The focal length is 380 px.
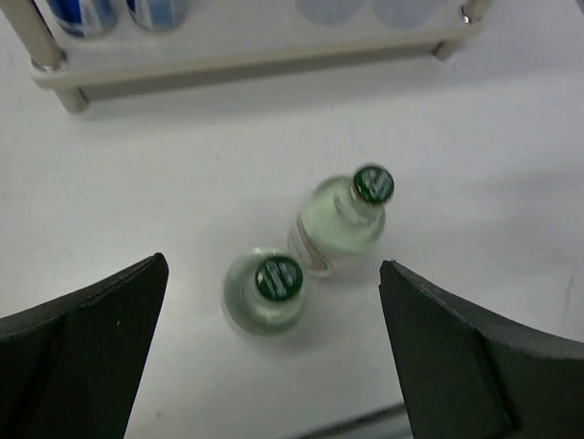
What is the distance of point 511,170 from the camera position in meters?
0.47

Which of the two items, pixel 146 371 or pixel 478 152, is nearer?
pixel 146 371

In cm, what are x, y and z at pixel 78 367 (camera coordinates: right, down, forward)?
(-5.1, 3.6, 8.8)

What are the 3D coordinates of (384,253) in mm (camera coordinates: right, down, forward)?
(99, 36, 402)

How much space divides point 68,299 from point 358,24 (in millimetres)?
417

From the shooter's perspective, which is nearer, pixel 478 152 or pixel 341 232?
pixel 341 232

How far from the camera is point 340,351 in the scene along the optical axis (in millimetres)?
362

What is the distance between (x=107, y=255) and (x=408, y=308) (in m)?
0.32

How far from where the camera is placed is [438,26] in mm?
436

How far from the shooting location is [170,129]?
403 mm

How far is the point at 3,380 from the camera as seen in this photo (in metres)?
0.07

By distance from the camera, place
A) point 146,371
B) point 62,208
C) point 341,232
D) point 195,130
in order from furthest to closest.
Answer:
point 195,130, point 62,208, point 146,371, point 341,232

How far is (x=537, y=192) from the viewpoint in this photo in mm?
464

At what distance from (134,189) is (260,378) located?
0.22m

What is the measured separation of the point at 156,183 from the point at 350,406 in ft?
0.95

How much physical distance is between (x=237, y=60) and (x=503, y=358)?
0.38 m

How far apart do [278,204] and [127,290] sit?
0.29 metres

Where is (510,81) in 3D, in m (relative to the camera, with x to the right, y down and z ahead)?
(0.301, -0.189, 0.516)

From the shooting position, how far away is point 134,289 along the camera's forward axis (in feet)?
0.39

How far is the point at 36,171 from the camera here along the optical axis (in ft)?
1.20

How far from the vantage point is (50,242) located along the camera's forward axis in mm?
346

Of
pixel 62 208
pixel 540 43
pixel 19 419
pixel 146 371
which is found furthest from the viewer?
pixel 540 43
